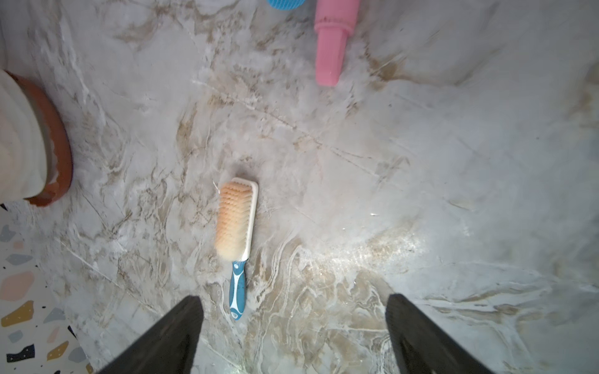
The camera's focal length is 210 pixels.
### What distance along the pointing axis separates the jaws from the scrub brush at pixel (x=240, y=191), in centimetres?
Approx. 13.2cm

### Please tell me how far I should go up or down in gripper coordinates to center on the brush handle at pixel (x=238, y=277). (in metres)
Down 0.130m

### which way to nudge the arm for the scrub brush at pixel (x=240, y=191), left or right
Left

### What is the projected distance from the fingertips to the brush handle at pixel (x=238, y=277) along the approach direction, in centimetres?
Approx. 12.8cm

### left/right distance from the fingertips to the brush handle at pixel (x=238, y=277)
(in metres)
Left 0.075m

